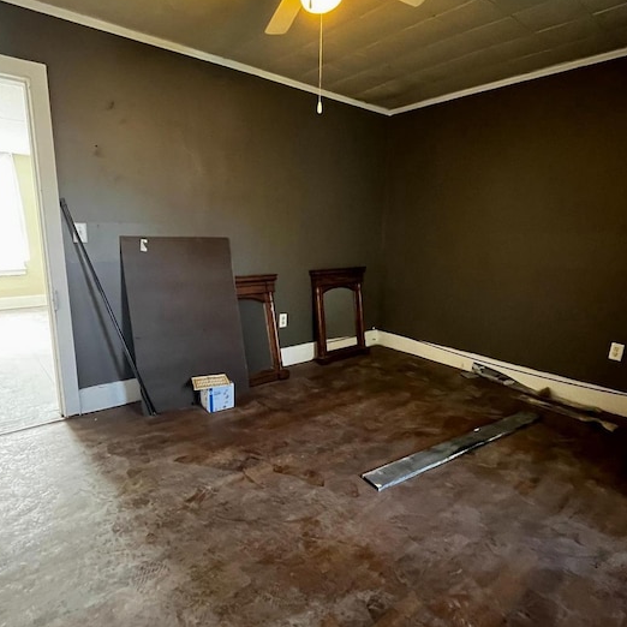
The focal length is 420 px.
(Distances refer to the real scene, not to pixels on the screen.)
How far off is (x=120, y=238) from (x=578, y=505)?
3.14 meters

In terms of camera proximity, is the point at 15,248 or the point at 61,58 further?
the point at 15,248

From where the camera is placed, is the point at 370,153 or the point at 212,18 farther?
the point at 370,153

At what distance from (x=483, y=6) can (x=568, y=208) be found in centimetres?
160

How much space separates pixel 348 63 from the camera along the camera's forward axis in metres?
3.11

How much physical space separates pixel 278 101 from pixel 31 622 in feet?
11.8

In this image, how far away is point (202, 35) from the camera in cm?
272

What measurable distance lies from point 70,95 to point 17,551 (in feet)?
8.20

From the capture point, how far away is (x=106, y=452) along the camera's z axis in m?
2.38

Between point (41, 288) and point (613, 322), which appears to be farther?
point (41, 288)

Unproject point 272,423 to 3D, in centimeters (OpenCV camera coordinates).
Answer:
(-28, 74, 281)

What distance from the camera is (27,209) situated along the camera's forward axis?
21.7 ft

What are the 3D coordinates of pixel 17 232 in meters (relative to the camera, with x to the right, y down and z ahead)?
(-4.71, -1.29, 6.61)

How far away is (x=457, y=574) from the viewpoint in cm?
161

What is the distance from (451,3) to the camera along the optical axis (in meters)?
2.27

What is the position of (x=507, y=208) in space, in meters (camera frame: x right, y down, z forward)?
(1.63, -0.88, 3.55)

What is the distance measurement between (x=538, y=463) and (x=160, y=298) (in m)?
2.66

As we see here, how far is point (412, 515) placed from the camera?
1.93m

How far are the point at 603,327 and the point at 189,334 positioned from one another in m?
3.05

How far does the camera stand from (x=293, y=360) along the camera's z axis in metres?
4.03

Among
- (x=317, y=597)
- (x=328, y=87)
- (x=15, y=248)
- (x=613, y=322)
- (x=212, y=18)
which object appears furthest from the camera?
(x=15, y=248)

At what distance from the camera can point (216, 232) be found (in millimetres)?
3358

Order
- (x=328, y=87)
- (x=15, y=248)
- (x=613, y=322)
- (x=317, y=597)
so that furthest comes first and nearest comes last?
(x=15, y=248) → (x=328, y=87) → (x=613, y=322) → (x=317, y=597)
